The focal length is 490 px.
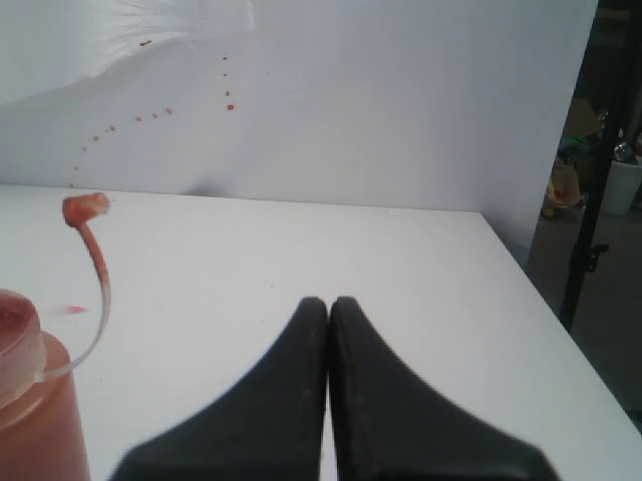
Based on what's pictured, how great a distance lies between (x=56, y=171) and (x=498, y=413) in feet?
2.157

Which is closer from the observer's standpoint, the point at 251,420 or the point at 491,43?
the point at 251,420

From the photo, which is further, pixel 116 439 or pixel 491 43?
pixel 491 43

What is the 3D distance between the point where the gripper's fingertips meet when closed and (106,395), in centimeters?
32.0

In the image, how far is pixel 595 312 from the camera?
176.2cm

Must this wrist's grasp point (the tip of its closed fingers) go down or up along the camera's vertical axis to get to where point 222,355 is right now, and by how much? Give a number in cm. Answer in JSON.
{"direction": "down", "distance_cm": 8.2}

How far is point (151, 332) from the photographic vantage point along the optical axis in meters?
0.449

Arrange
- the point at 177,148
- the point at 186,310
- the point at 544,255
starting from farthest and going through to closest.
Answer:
the point at 544,255 > the point at 177,148 > the point at 186,310

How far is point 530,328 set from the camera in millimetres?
484

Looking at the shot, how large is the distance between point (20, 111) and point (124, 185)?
0.538 ft

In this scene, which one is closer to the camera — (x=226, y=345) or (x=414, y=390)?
(x=414, y=390)

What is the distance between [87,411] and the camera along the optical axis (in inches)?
14.26

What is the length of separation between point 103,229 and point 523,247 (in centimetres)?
58.8

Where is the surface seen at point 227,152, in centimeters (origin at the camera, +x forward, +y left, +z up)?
(70.1, 13.1, 9.6)

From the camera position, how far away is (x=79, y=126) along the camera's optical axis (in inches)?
27.12

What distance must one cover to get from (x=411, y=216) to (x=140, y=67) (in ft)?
1.371

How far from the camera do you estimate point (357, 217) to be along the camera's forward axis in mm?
702

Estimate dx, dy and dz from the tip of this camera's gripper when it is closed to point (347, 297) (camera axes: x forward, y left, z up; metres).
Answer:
(0.396, -0.027, -0.047)

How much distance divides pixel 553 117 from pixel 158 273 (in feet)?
1.732

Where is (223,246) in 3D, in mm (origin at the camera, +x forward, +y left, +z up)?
(604, 118, -31)

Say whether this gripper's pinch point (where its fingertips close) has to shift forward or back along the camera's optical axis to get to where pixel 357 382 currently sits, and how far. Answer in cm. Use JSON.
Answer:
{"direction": "back", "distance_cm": 4.2}

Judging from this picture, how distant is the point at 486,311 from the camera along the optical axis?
1.664ft

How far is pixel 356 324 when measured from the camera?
0.101m

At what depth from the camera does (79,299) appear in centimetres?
48.8

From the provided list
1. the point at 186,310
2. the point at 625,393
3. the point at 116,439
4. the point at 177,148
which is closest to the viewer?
the point at 116,439

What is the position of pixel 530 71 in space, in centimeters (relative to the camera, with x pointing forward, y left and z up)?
(62.5, -26.4, 18.7)

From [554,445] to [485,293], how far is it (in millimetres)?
200
